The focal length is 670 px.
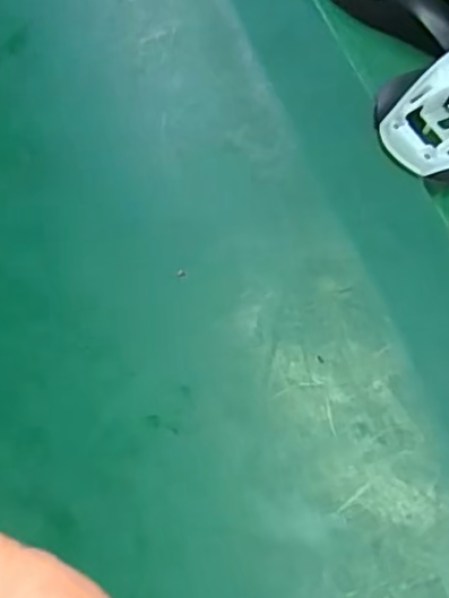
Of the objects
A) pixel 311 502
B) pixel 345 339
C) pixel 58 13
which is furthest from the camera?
pixel 58 13

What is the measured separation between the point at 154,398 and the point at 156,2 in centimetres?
23.6

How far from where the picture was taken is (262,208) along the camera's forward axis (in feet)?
1.069

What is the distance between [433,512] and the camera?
272 mm

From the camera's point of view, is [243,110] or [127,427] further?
[243,110]

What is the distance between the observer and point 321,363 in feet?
0.970

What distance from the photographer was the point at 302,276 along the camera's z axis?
314 mm

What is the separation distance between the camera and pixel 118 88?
353 millimetres

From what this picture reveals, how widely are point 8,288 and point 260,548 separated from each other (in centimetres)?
15.2

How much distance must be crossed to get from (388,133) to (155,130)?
121 mm

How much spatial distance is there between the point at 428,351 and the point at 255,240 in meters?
0.092

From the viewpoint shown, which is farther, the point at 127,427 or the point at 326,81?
the point at 326,81

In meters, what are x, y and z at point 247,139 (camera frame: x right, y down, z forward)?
(0.012, -0.083, 0.342)

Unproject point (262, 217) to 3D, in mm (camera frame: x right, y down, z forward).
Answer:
(19, -40, 324)

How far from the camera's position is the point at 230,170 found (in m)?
0.334

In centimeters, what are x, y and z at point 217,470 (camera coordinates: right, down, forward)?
(-0.3, 6.7, 27.3)

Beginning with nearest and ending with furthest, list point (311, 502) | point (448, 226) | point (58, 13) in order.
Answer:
point (311, 502) → point (448, 226) → point (58, 13)

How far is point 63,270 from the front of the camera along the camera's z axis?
307mm

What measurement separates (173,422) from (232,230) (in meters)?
0.096

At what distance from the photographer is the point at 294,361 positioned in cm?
29.5

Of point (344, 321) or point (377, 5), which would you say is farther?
point (377, 5)

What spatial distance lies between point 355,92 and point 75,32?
0.530ft

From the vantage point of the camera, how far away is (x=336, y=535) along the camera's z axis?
26.6cm
